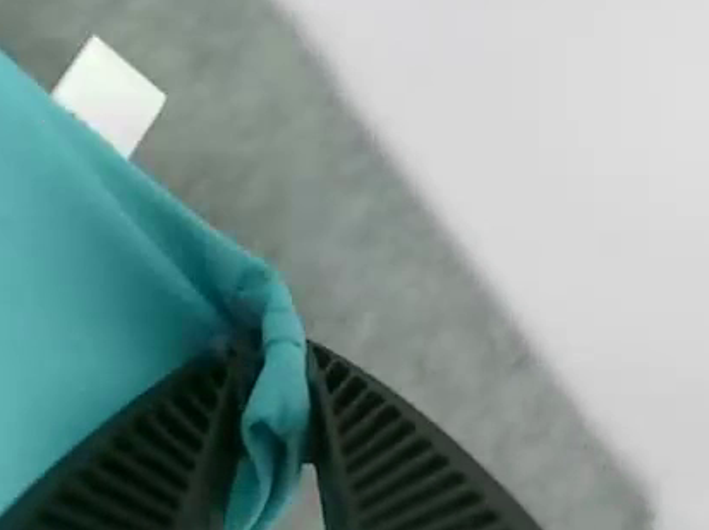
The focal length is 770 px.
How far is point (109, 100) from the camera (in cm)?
27.6
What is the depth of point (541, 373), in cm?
43.6
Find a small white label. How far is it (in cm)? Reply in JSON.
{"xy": [107, 93], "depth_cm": 27.5}
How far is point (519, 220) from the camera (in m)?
0.37
